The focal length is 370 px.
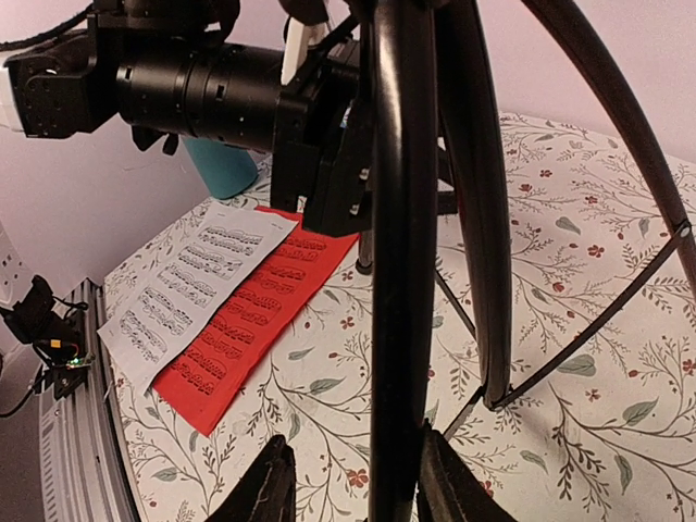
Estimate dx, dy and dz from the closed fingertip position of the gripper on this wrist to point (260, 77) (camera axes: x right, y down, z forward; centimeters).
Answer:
(-4.4, -13.8, 6.4)

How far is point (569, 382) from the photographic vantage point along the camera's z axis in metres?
0.23

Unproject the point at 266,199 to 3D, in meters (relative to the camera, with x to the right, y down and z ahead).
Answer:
(-0.133, -0.096, 0.583)

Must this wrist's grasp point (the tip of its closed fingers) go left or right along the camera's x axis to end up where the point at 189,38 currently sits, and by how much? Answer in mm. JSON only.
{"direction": "left", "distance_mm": 84}

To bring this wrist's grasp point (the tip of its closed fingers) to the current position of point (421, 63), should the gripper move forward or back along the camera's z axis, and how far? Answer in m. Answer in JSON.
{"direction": "back", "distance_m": 0.034}

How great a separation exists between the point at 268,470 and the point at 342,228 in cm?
11.7

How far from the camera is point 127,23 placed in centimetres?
13.7

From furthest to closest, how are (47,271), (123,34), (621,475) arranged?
1. (47,271)
2. (621,475)
3. (123,34)

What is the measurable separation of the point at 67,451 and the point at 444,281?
1.578ft

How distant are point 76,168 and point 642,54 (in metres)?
0.91

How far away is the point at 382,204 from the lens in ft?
0.22

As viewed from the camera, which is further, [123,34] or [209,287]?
[209,287]

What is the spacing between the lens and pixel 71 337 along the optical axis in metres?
0.44

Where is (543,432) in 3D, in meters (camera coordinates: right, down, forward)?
(0.132, 0.118, 0.210)

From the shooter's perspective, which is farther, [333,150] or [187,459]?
[187,459]

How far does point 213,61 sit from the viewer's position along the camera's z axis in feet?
0.52

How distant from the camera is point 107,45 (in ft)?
0.48

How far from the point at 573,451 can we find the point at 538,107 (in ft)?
1.64

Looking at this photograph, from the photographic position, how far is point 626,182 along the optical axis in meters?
0.34

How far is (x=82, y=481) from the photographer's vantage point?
0.928 feet

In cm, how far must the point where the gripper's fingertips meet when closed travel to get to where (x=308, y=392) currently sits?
21.9

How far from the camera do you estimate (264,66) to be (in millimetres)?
159

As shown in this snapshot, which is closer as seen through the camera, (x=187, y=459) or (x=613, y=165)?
(x=187, y=459)

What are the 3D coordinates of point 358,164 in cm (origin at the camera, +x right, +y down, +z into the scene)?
(0.4, -3.8, 14.5)

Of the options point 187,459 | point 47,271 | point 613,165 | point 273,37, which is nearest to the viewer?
point 187,459

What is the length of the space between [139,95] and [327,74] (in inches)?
4.10

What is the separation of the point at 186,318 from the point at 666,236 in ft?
1.79
